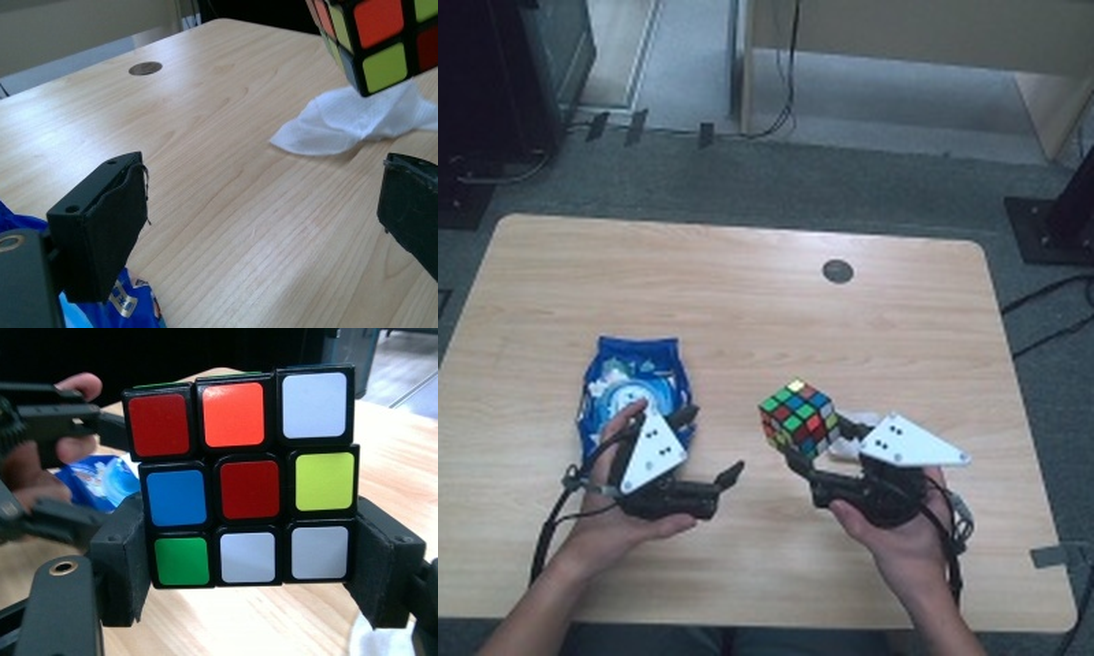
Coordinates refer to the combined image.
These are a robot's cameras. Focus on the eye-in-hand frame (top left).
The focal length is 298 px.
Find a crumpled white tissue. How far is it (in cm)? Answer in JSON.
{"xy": [361, 119], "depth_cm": 27.2}
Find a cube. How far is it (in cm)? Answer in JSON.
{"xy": [381, 35], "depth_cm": 9.5}
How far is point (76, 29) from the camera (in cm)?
141.2
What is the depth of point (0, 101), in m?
0.382
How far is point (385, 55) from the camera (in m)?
0.099
